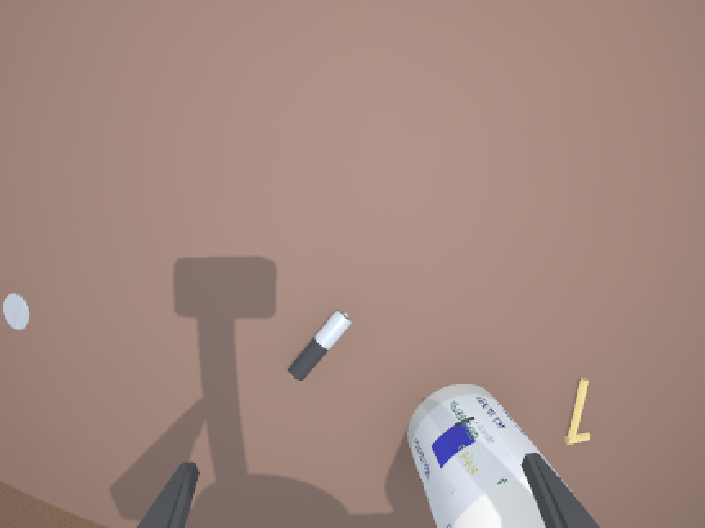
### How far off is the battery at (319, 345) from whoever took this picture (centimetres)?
approximately 21.1 centimetres

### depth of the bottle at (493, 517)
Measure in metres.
approximately 0.124 metres

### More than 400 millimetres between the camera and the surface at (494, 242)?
no

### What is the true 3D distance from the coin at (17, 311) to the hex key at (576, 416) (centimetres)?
approximately 38.6 centimetres

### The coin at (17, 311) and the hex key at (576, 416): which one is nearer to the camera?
the coin

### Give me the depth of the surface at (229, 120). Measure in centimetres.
approximately 20.2 centimetres

